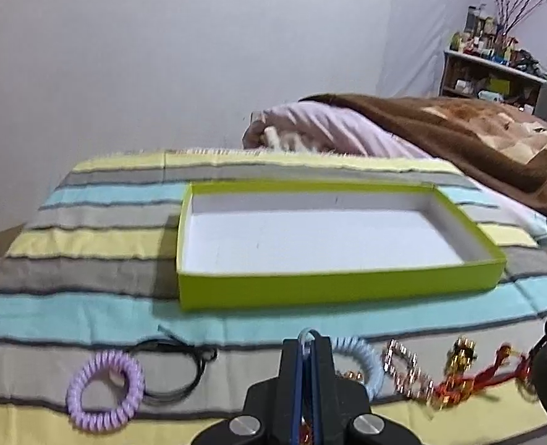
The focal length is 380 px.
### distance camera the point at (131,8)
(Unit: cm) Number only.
106.9

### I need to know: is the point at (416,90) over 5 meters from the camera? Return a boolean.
False

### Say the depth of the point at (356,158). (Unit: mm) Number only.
556

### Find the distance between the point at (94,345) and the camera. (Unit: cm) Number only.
23.0

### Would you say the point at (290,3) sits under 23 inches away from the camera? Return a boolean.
False

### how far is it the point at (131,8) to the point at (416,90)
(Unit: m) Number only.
1.770

